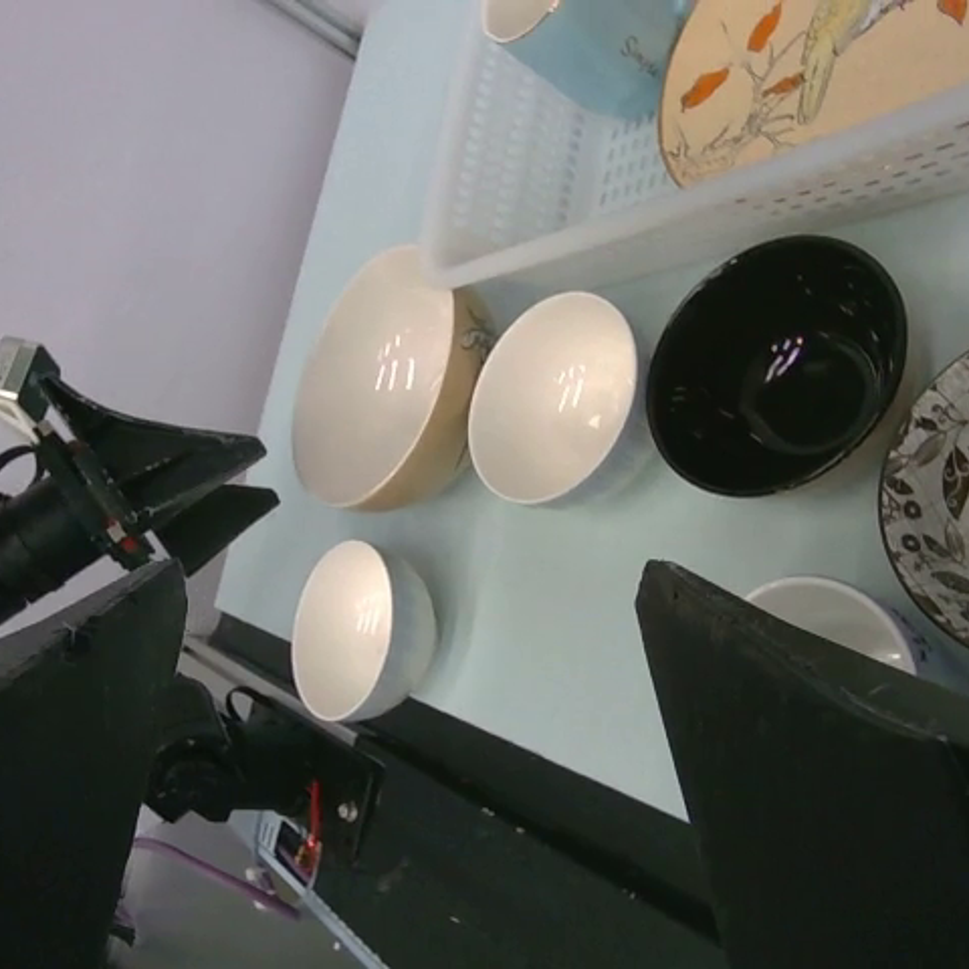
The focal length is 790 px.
Prompt: Does the end effector need a leftward or rightward shift to align with the white bowl seen at (364, 616)?
Response: Left.

Prompt: How far does the hand need to go straight ahead to be even with the white bowl seen at (364, 616)? A rough figure will do.
Response: 0.20 metres.

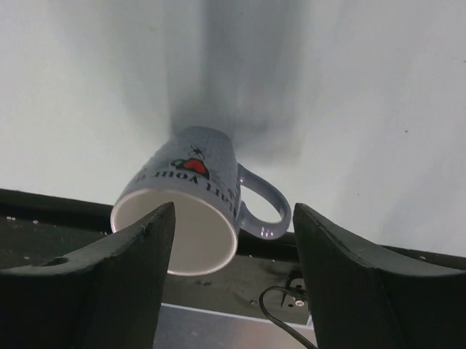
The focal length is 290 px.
Prompt: Does the end effector need a leftward or rightward shift to align with the pale printed mug seen at (194, 172)?
Response: Left.

